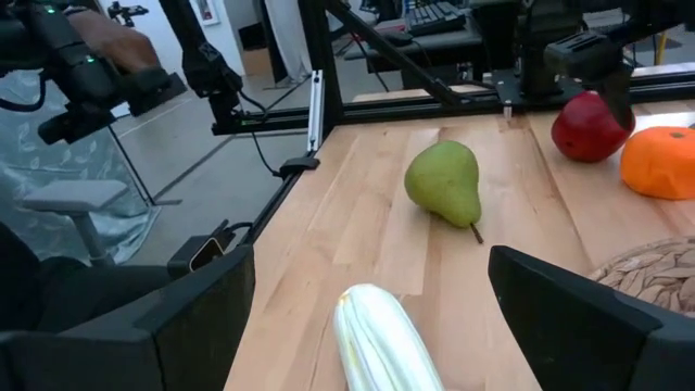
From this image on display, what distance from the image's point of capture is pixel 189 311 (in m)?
0.07

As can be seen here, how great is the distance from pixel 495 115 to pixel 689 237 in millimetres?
341

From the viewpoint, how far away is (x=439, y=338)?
263mm

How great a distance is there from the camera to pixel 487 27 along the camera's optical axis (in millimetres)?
819

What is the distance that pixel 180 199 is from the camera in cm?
223.7

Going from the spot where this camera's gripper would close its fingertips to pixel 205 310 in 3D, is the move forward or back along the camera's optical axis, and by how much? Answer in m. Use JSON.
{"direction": "back", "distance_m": 0.035}

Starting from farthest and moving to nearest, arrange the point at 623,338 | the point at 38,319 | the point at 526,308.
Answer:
the point at 38,319, the point at 526,308, the point at 623,338

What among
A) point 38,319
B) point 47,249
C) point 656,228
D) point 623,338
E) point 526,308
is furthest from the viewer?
point 47,249

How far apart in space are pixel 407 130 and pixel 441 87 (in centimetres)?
9.5

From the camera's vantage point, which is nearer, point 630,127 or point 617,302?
point 617,302

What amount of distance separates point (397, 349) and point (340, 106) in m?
0.52

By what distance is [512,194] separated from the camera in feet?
1.30

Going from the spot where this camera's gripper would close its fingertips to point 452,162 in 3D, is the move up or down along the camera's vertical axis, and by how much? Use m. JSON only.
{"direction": "up", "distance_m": 0.054}

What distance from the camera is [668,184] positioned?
0.33 meters

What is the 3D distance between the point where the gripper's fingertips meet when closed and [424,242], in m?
0.26

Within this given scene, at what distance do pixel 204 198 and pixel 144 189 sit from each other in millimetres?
441

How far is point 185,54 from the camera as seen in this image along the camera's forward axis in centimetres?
64.4

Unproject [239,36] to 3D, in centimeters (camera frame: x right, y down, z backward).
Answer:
(-141.7, -217.8, -476.5)

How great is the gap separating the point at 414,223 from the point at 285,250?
0.470 ft

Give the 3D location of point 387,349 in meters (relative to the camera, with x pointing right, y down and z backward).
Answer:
(0.026, 0.092, -0.215)

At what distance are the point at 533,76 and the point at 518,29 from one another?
77 mm

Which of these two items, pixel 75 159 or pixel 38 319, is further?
pixel 75 159

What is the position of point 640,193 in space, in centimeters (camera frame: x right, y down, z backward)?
(30.3, -0.4, -36.0)

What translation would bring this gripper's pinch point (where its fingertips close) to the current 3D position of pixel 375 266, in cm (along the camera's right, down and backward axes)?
(1.9, 4.7, -23.0)

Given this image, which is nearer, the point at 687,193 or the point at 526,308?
the point at 526,308

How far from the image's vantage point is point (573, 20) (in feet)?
1.64

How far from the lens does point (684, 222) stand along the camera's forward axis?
0.32 m
